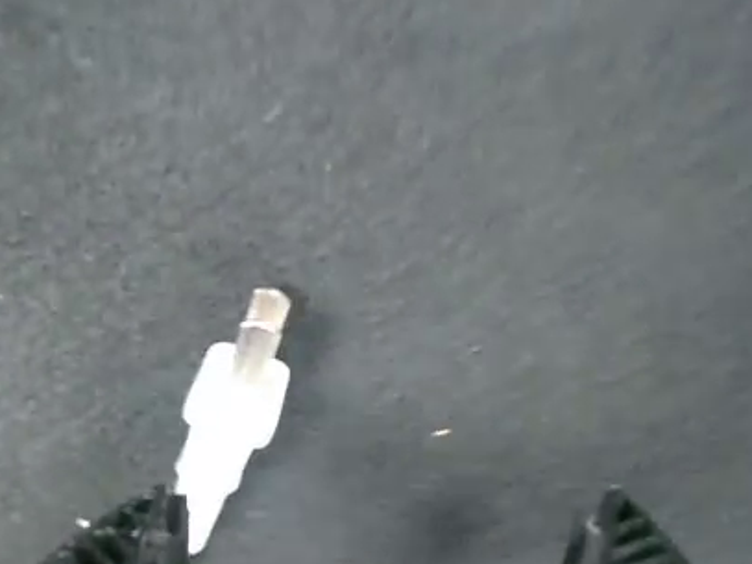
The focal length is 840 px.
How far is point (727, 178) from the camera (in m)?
0.131
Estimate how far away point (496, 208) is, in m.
0.135
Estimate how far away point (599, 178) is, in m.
0.132
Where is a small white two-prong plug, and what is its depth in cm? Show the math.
Pixel: (233, 411)
Opposite edges: (183, 405), (272, 435)
Size in the image = √((272 - 183)² + (435 - 405)²) = 94 px
Physical size ≈ 1.7 cm
Distance from the camera = focal length · physical size / size in the image = 840 · 1.7 / 94 = 15.2 cm
